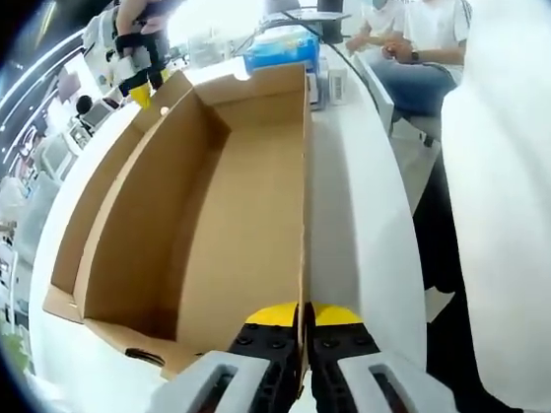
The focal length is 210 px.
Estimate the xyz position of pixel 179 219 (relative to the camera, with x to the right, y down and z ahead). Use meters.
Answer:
(-0.108, 0.014, 0.218)

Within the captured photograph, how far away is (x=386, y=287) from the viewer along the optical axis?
5.69 inches

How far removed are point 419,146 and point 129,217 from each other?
1.615m

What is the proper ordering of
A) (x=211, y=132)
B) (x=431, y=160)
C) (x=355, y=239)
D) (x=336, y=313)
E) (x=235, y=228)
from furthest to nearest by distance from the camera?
(x=431, y=160) > (x=211, y=132) > (x=235, y=228) > (x=355, y=239) > (x=336, y=313)

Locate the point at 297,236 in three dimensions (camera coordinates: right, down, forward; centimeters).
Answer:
(1.9, 2.6, 18.3)

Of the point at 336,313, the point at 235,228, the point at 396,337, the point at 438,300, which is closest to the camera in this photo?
the point at 336,313

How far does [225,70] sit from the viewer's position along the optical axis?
0.525 meters

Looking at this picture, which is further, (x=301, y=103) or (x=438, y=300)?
(x=438, y=300)

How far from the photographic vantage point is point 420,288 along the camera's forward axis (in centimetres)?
13.5

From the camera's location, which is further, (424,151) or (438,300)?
(424,151)

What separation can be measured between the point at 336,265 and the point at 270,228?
69 millimetres

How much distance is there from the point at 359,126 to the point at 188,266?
0.883 feet

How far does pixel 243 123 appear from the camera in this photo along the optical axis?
282 millimetres

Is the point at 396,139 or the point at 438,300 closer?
the point at 438,300

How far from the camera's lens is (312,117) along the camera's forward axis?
0.927 ft

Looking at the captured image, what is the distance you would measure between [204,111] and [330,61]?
1.167 ft

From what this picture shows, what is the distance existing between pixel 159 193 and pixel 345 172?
19.7cm

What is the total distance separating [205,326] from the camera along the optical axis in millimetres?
154

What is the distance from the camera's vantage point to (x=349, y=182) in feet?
0.682

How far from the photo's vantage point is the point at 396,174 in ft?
0.656

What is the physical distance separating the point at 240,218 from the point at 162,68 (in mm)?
255

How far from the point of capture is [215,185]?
238mm

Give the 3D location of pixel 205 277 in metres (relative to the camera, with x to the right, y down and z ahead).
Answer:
(-0.067, 0.065, 0.180)
